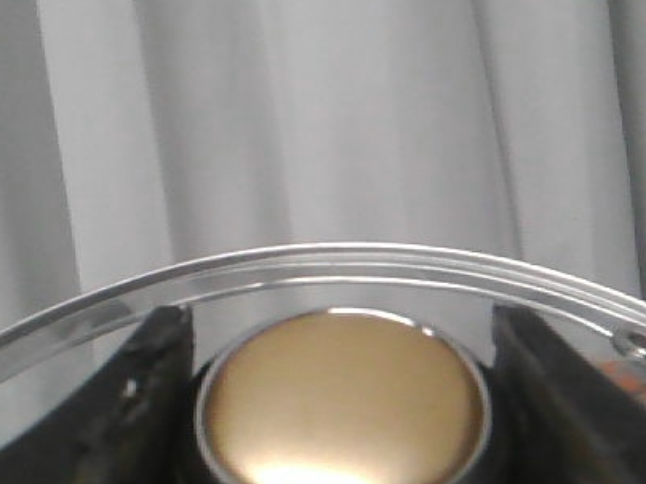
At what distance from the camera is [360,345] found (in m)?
0.125

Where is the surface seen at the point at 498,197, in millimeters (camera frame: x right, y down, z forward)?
(149, -38, 665)

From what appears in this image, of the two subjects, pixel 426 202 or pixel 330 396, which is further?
pixel 426 202

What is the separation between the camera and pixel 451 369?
0.119 m

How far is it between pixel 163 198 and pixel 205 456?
532mm

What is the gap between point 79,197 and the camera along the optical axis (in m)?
0.619

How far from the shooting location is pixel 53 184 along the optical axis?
63.0 cm

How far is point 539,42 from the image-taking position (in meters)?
0.636

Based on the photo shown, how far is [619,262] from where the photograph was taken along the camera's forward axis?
2.312 feet

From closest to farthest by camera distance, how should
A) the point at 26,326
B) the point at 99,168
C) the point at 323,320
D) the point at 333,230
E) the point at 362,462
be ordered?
1. the point at 362,462
2. the point at 323,320
3. the point at 26,326
4. the point at 99,168
5. the point at 333,230

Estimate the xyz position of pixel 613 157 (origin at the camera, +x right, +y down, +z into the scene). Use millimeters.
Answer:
(250, -73, 672)

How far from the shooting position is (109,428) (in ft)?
0.262

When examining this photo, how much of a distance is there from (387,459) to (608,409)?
0.107 ft

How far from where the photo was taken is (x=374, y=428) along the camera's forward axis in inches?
4.38

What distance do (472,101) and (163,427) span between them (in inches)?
22.30

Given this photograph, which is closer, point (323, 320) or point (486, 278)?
point (323, 320)

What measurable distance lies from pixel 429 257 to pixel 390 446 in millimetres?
142

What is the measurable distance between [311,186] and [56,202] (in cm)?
20.3

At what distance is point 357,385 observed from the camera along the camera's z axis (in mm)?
118

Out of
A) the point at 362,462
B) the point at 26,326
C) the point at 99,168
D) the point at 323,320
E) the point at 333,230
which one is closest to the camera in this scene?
the point at 362,462

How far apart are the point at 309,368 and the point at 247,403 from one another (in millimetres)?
11

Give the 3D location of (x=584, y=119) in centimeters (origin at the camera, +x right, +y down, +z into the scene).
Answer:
(21.9, -10.3, 65.1)

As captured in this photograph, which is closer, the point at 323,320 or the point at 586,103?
the point at 323,320
